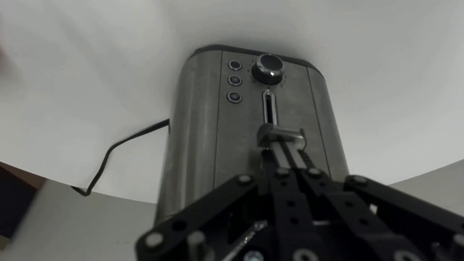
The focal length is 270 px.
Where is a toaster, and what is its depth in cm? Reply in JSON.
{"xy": [194, 120], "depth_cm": 19.8}
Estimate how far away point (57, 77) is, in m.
0.301
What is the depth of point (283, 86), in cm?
22.8
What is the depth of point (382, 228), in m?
0.085
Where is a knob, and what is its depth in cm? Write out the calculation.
Position in the image: (269, 69)
Edge pixels: (254, 64), (283, 74)
Apparent span = sqrt((283 - 254)**2 + (74 - 64)**2) = 31 px
Actual span ~ 2.6 cm
Depth = focal length * actual span / apparent span = 270 * 2.6 / 31 = 22.6 cm
